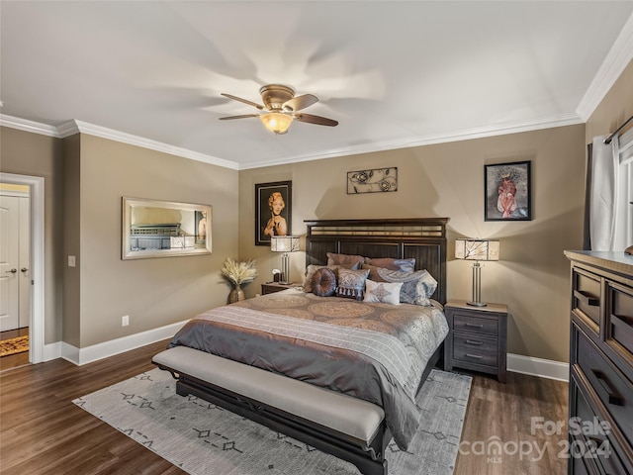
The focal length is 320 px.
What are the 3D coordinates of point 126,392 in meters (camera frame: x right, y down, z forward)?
(-1.81, 1.47, 3.01)

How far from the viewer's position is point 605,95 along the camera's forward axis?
255 centimetres

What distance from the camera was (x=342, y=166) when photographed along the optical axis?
184 inches

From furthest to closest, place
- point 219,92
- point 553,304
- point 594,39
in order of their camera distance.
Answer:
point 553,304 → point 219,92 → point 594,39

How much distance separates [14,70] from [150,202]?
205 centimetres

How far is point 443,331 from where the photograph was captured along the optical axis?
3326mm

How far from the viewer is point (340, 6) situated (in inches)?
68.0

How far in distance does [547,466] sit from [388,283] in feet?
6.27

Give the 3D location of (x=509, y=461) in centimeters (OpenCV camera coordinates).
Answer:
(130, 151, 214)

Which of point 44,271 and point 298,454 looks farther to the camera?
point 44,271

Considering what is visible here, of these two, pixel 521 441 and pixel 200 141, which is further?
pixel 200 141

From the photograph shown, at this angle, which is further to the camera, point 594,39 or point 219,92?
point 219,92

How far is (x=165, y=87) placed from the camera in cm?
266

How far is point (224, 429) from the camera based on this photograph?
8.06 feet

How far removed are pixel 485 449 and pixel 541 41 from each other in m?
2.77

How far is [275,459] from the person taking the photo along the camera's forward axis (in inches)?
84.7

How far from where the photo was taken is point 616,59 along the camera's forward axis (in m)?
2.15

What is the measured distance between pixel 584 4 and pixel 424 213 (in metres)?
2.54

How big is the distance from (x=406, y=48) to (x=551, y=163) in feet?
7.60

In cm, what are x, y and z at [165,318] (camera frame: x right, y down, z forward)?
(-217, 116, 456)

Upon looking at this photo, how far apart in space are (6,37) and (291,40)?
5.94ft

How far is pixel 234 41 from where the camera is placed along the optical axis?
2025 millimetres

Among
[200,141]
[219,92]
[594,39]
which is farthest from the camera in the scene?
[200,141]
